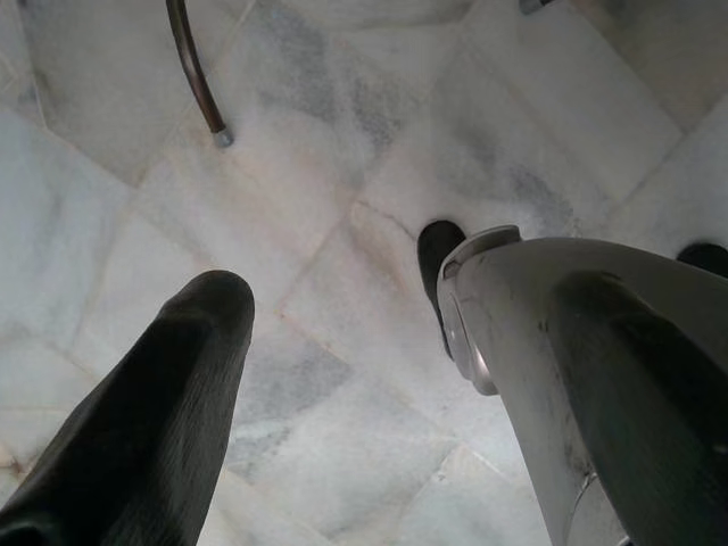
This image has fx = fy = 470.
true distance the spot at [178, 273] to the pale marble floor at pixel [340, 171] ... 257 mm
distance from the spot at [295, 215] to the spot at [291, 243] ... 37 mm
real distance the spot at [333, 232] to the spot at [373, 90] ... 182 mm
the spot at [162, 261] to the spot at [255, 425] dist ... 256 mm
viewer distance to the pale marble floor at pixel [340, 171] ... 586 mm
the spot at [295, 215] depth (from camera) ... 598 mm
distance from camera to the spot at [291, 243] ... 602 mm
